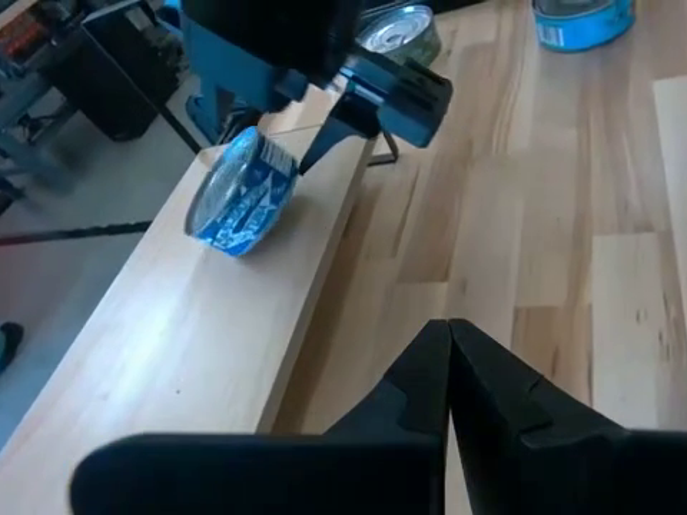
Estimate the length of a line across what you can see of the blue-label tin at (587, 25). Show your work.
Actual span ≈ 7.7 cm
Endpoints: (536, 25), (630, 25)
Span in pixels = 630 − 536 = 94 px
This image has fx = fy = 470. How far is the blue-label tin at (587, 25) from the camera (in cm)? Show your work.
Distance from the camera = focal length × actual span ÷ span in pixels = 470 × 7.7 ÷ 94 = 38.5 cm
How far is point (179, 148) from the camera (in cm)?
263.8
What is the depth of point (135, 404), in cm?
27.9
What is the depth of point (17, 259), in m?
2.53
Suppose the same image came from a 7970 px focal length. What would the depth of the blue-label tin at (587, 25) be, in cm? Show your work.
Distance from the camera = focal length × actual span ÷ span in pixels = 7970 × 7.7 ÷ 94 = 652.9 cm
